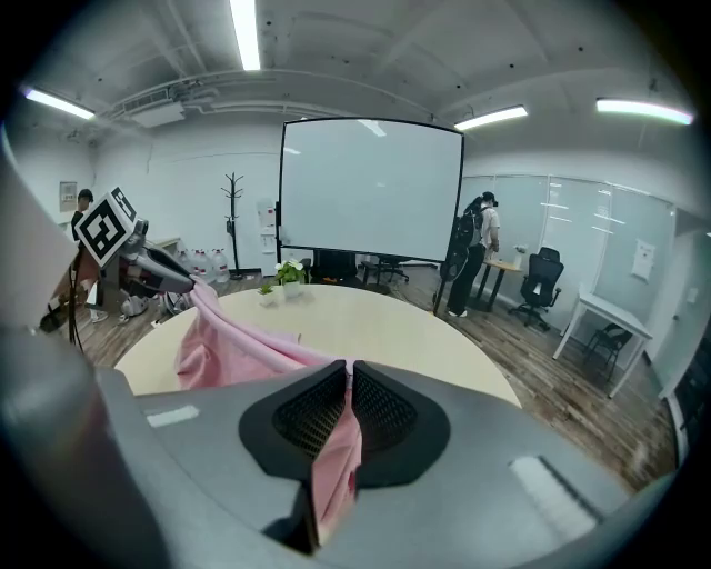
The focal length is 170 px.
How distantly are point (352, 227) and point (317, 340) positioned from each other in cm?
81.7

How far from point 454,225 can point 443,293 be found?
2.021 meters

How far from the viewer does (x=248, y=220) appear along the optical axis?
2.434 meters

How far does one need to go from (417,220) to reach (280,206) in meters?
0.915

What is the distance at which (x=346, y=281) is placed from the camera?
161.7 centimetres

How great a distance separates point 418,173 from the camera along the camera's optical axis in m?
0.893

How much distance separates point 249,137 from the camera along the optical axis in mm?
2036

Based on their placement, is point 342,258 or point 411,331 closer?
point 411,331

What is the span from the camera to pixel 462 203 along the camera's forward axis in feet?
10.526

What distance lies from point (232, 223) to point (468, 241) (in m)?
3.352

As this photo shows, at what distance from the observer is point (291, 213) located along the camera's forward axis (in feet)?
3.495

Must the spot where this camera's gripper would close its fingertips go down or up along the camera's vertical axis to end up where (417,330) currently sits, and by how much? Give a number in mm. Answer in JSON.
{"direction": "down", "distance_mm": 105}

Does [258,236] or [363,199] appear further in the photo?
[258,236]

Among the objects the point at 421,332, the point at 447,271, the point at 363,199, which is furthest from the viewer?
the point at 447,271

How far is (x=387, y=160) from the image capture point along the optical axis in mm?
886

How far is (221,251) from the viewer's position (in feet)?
7.852

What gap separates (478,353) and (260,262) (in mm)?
3080

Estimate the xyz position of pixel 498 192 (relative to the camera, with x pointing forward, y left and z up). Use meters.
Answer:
(2.408, -2.808, 1.674)

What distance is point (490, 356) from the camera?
4.246ft

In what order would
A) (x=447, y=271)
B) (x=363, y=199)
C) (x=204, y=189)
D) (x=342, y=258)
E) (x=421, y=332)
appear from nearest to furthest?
(x=421, y=332)
(x=363, y=199)
(x=447, y=271)
(x=342, y=258)
(x=204, y=189)

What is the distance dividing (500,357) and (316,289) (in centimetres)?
187.1

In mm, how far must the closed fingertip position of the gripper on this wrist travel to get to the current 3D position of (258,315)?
497

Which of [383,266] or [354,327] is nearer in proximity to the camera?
[354,327]

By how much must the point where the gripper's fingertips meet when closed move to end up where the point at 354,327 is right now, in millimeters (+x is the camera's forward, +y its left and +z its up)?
(386, -15, -89)

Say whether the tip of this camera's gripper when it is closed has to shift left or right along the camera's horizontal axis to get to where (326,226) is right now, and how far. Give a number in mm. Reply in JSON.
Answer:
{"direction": "left", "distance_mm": 165}

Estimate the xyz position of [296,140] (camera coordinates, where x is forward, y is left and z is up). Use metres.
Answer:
(0.882, 0.365, 0.909)

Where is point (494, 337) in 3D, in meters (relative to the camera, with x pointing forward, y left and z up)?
(1.565, -1.674, -0.674)
